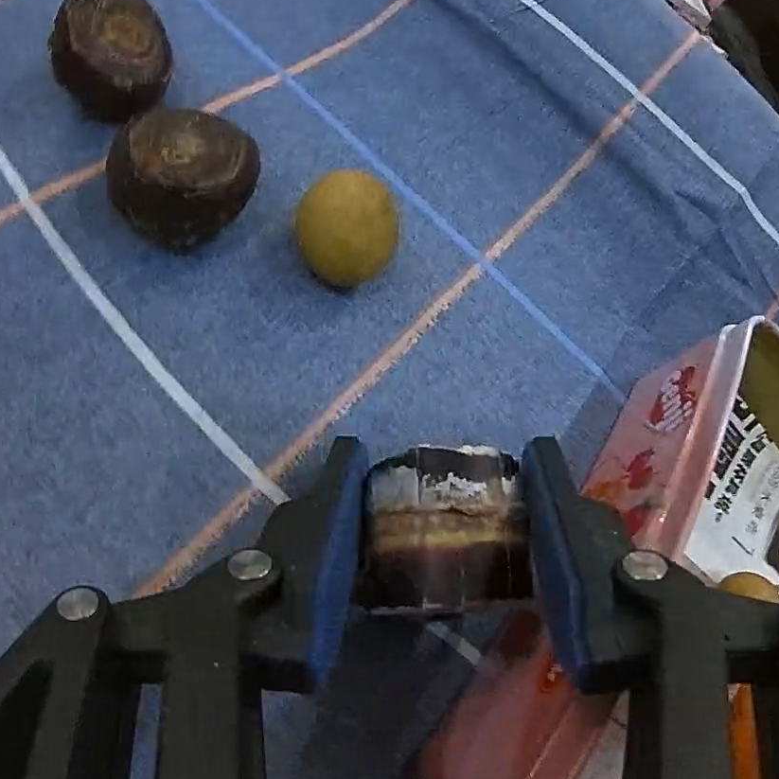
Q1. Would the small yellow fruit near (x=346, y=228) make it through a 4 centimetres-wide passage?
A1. Yes

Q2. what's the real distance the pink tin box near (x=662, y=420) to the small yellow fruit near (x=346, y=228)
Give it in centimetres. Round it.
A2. About 9 centimetres, straight-line.

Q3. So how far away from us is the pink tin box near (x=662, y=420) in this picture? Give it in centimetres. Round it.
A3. I'd say 14 centimetres.

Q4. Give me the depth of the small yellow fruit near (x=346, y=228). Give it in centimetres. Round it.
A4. It's 14 centimetres away.

